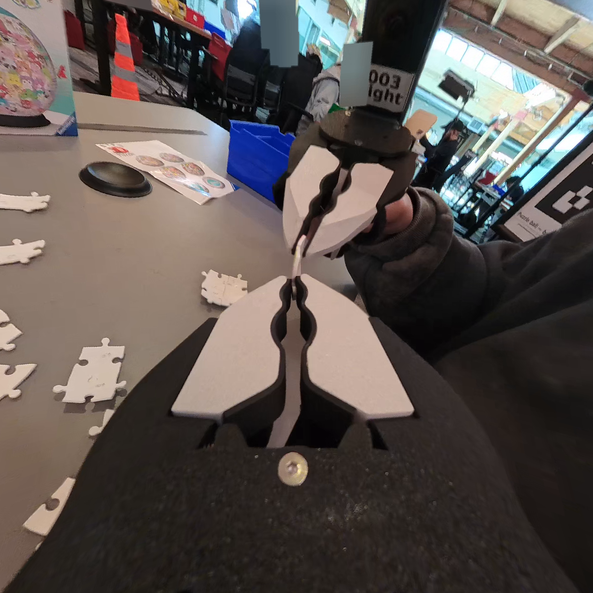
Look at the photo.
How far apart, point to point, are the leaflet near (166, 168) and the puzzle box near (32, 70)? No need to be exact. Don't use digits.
Nineteen centimetres
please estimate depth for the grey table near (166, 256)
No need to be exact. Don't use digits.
Thirty-two centimetres
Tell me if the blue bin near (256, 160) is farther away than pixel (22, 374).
Yes
